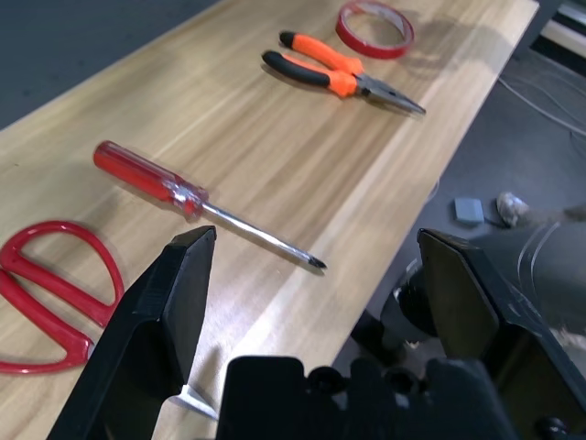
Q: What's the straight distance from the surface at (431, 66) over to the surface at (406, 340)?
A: 43.2 centimeters
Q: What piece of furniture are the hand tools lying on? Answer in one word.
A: Table
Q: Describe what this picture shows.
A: A black gripper is held above a light wooden surface with red-handled scissors, a red screwdriver, orange and black pliers and a roll of red tape on it.
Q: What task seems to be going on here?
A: A robot gripper seems to be getting ready to pick up one of the items laid out below it.
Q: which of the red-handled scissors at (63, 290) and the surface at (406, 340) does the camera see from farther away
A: the surface at (406, 340)
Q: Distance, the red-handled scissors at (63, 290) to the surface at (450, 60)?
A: 42.3 centimeters
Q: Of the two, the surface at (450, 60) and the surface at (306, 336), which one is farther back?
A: the surface at (450, 60)
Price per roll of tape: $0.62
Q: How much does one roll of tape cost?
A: One roll of tape costs $0.62.
